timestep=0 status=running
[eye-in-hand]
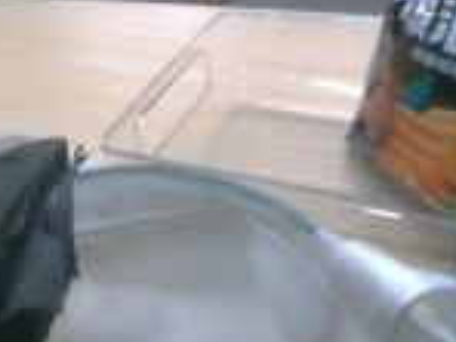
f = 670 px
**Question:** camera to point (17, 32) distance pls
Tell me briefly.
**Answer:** The camera is 64cm from point (17, 32).

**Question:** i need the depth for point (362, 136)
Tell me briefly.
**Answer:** Maybe 39cm.

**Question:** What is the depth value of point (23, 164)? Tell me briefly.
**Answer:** About 9cm from the camera.

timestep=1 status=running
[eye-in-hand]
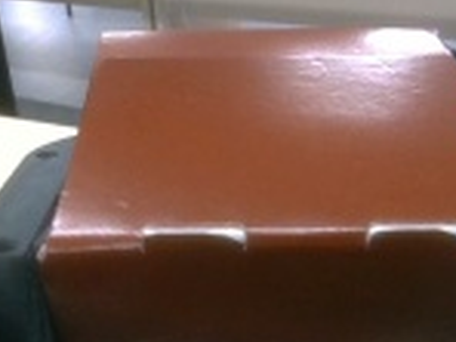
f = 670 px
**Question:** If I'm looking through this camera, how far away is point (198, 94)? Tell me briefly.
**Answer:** I'd estimate 9cm.

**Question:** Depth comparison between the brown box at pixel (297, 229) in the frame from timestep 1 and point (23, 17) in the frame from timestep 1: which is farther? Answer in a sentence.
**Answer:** Point (23, 17) in the frame from timestep 1 is the more distant one.

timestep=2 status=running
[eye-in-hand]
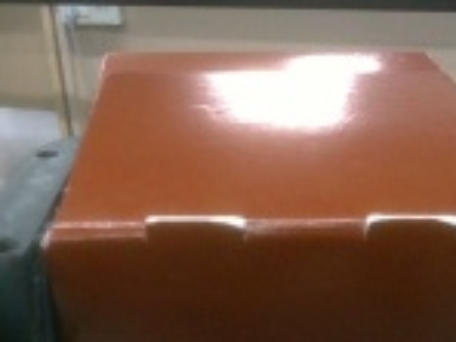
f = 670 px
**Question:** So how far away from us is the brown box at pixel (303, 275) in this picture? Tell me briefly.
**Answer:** The brown box at pixel (303, 275) sits about 7cm away.

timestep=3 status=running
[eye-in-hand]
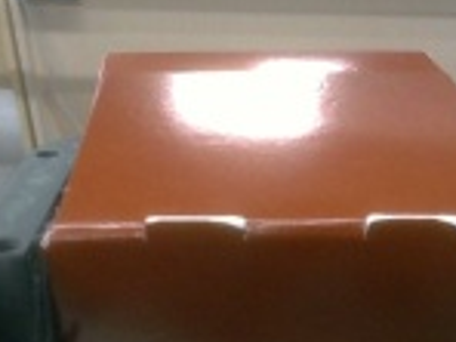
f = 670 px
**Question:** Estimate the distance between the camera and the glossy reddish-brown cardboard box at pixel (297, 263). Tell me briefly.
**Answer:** Approximately 7cm.

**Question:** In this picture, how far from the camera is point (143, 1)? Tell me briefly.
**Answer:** Approximately 156cm.

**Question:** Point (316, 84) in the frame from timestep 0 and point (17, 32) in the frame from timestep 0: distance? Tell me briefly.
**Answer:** They're about 31cm apart.

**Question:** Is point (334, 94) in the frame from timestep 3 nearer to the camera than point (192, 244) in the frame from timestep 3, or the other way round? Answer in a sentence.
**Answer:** The closer one is point (192, 244) in the frame from timestep 3.

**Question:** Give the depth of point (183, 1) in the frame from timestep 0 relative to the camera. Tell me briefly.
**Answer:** Point (183, 1) in the frame from timestep 0 sits about 199cm away.

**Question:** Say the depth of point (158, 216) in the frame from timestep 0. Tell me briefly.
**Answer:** The depth is 24cm.

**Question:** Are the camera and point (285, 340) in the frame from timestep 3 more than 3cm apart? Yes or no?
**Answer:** yes

